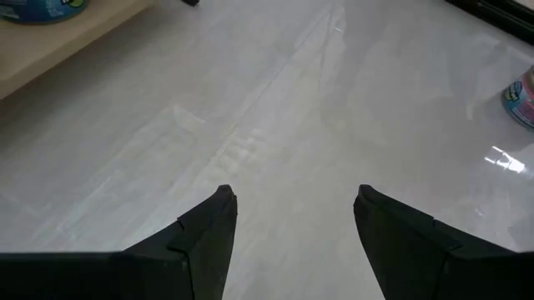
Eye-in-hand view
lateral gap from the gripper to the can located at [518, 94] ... 30.6 cm right
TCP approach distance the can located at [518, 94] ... 25.0 cm
